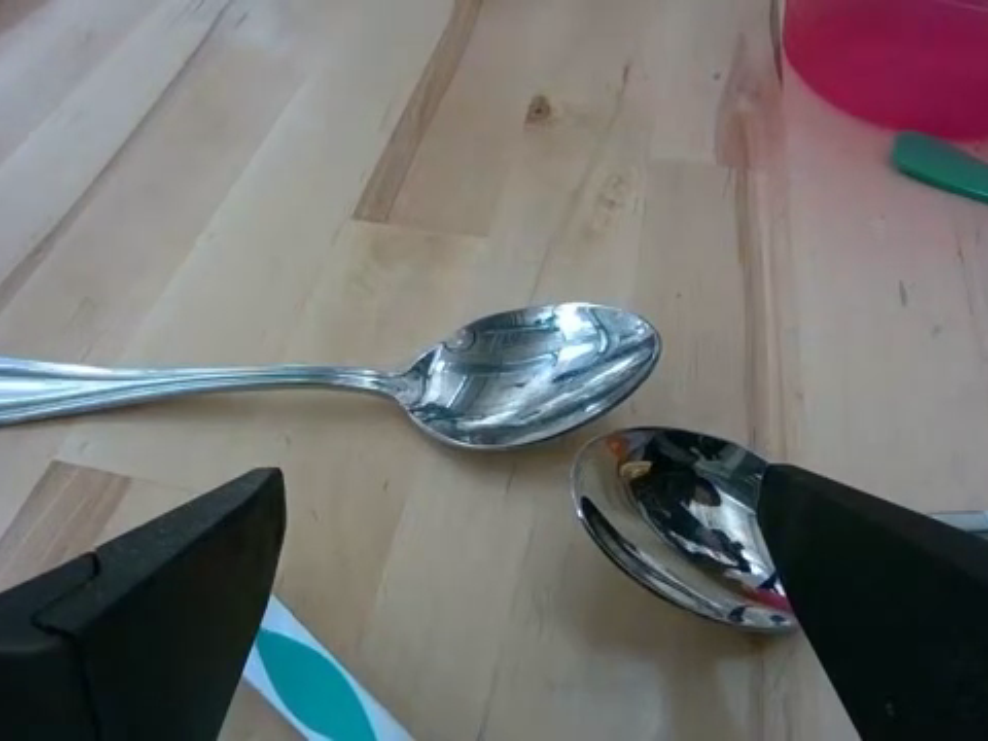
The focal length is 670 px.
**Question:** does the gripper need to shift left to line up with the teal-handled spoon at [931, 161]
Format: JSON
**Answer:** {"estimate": false}

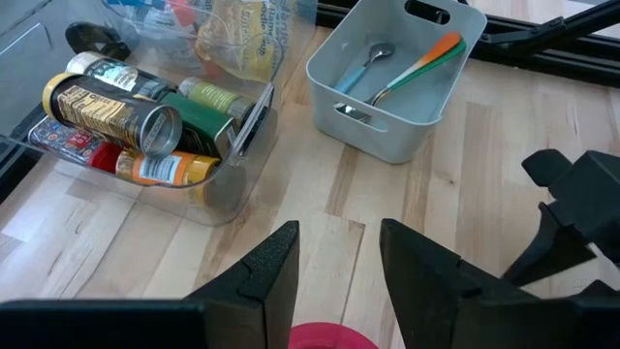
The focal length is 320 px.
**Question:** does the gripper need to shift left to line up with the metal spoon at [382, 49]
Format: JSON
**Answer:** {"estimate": false}

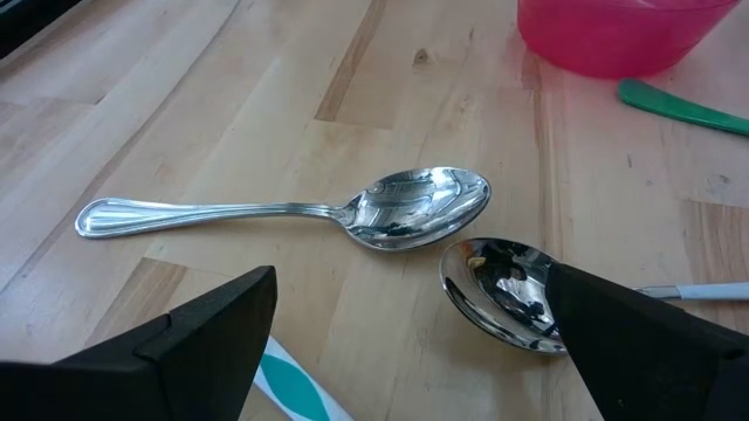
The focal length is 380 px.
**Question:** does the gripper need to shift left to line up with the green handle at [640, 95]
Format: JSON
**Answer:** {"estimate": false}

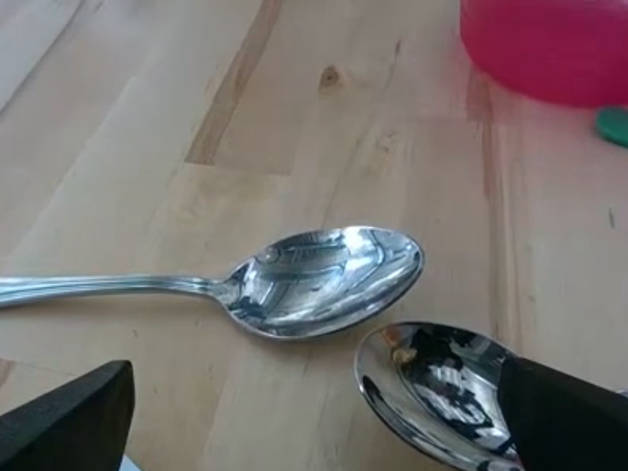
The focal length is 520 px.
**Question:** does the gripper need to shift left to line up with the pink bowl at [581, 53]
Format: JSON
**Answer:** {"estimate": false}

